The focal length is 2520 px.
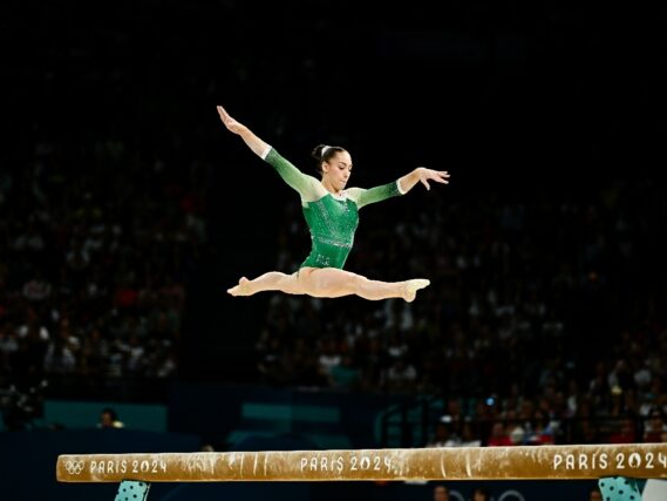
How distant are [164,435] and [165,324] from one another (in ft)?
27.2

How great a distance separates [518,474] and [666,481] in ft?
30.6

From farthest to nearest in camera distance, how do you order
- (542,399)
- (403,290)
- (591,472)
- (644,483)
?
1. (542,399)
2. (644,483)
3. (403,290)
4. (591,472)

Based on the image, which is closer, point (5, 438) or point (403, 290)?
point (403, 290)

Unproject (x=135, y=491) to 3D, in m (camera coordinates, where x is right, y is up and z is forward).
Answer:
(-1.36, -1.65, 17.31)

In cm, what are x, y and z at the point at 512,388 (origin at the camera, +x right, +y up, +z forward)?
(222, -172, 3127)

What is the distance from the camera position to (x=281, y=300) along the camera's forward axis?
37.9 metres

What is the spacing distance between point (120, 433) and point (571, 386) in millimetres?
5864

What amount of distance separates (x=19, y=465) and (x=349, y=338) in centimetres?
810

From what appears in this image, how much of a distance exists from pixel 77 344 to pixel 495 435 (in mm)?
8414

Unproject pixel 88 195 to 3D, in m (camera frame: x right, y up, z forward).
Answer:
(-4.03, 0.91, 41.49)

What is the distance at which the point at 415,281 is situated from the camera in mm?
16325

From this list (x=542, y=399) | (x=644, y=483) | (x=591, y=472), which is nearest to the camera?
(x=591, y=472)

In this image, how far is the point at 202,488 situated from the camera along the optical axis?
87.4 ft

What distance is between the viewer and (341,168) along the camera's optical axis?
17172 millimetres

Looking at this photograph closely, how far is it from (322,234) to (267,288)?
24.0 inches

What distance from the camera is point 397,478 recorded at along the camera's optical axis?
47.9 feet

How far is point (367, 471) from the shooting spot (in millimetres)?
14913

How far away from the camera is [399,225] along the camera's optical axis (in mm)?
41338

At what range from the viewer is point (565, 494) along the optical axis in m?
26.6

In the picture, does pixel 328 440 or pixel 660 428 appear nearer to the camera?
pixel 660 428

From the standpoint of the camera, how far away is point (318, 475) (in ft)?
50.0

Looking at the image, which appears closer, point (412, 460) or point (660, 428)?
point (412, 460)
